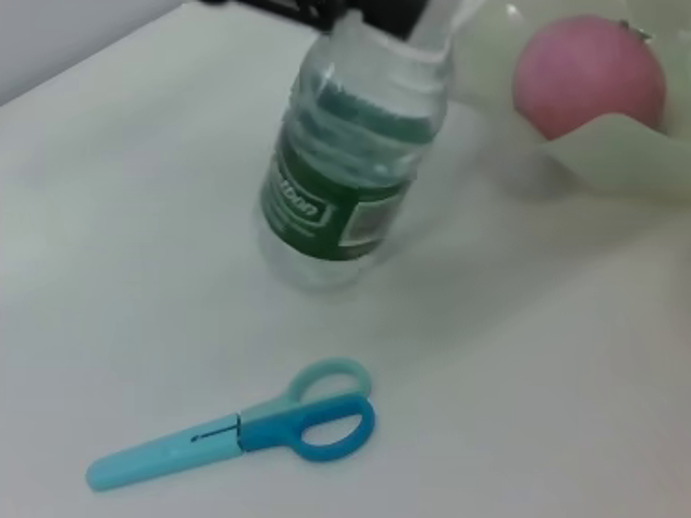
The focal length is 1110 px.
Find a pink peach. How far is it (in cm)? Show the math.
Pixel: (592, 76)
Edge pixels: (514, 81), (660, 68)
Span in the image = √((660 − 514)² + (81 − 68)²) = 147 px
Actual span ≈ 6.1 cm
Distance = focal length × actual span / span in the image = 1110 × 6.1 / 147 = 46.1 cm
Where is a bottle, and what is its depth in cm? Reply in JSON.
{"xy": [361, 166], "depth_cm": 41.0}
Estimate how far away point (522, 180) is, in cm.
51.9
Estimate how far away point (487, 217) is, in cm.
50.7
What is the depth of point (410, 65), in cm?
38.4
